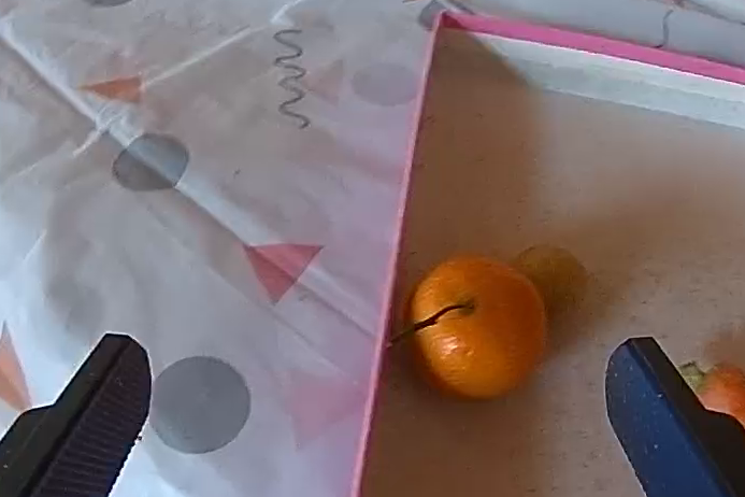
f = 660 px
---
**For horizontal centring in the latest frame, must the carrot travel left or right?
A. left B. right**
A

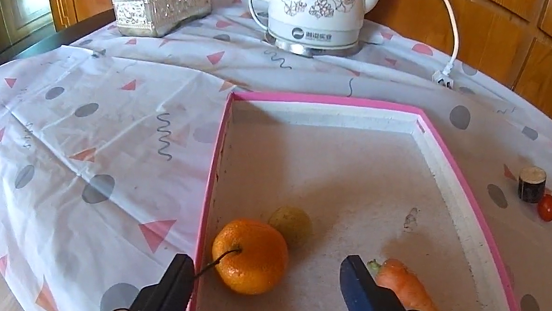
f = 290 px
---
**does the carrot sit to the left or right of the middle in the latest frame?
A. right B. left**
A

